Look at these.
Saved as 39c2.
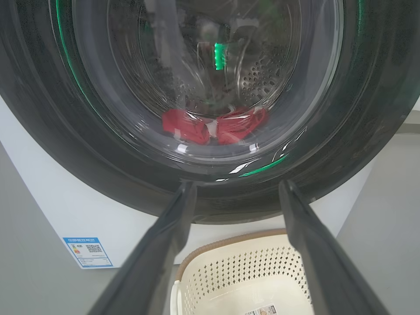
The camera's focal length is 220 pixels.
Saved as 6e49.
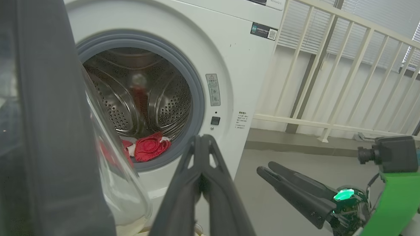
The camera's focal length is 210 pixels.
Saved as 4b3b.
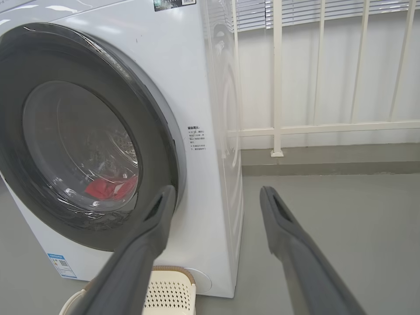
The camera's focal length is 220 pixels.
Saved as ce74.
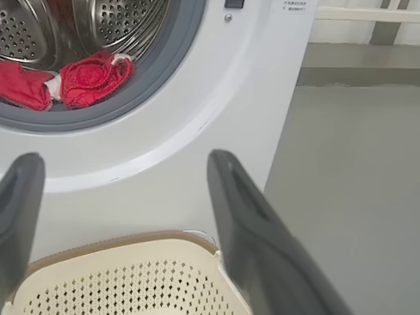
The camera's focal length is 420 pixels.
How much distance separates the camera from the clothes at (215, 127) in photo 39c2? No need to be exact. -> About 367 mm.
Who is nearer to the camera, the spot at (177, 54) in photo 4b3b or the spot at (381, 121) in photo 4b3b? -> The spot at (177, 54) in photo 4b3b, by the look of it.
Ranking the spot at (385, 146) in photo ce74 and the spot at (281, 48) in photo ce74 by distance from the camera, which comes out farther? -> The spot at (385, 146) in photo ce74 is deeper.
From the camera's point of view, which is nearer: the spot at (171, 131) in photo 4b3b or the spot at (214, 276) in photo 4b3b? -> Pretty sure it's the spot at (171, 131) in photo 4b3b.
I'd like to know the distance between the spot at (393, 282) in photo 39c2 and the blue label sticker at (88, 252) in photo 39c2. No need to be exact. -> Roughly 686 mm in a straight line.
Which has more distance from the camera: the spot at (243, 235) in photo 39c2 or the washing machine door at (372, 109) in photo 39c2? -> Looks like the spot at (243, 235) in photo 39c2.
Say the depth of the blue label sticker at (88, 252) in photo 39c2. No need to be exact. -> 473 mm.
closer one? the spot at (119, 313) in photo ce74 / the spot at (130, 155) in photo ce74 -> Closer: the spot at (130, 155) in photo ce74
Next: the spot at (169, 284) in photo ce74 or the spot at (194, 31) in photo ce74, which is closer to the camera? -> The closer one is the spot at (194, 31) in photo ce74.
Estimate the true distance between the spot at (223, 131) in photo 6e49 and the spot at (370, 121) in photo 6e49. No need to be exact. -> I get 1738 mm.
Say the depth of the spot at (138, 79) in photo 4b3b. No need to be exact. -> I'd estimate 346 mm.
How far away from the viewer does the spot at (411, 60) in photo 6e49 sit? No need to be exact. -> 1522 mm.
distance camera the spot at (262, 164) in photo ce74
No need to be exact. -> 595 mm, roughly.
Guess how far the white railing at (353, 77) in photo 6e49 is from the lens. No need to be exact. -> It's 1491 mm away.
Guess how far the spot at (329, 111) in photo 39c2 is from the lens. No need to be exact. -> Roughly 266 mm.
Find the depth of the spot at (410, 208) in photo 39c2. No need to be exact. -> Approximately 613 mm.
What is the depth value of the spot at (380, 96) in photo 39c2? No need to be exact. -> Around 235 mm.
